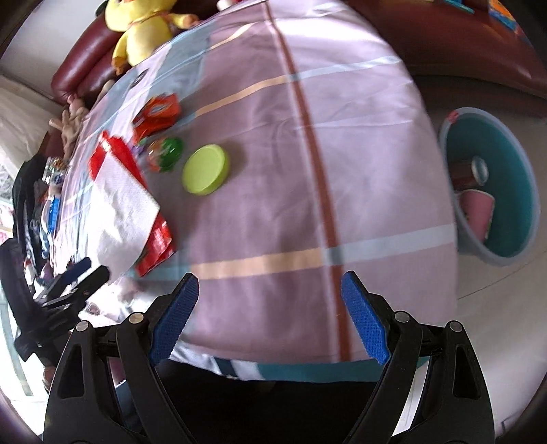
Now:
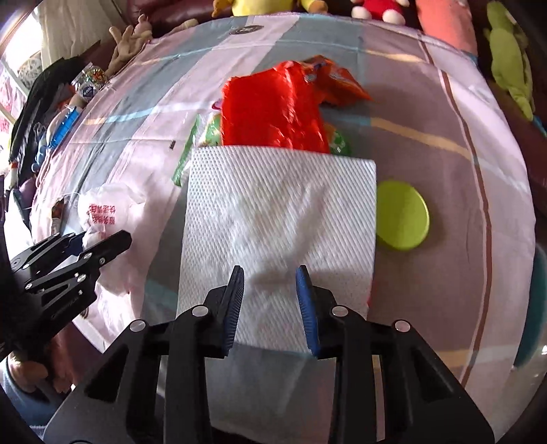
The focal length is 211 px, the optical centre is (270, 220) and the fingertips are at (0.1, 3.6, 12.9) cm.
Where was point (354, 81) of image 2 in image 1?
[173, 101]
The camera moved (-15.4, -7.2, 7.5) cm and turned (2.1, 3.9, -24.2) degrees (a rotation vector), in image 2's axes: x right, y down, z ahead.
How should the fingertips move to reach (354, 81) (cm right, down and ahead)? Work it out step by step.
Same point in image 1: (173, 101)
Lens distortion: too large to triangulate
Estimated depth ≈ 17.1 cm
Right of the camera ≈ 8.8 cm
Down from the camera ≈ -14.5 cm
Offset = (right, down, depth) - fingertips = (8.8, -14.5, 17.1) - (0.1, 3.6, 12.9) = (8.7, -18.1, 4.2) cm
Is that point where the fingertips would close? no
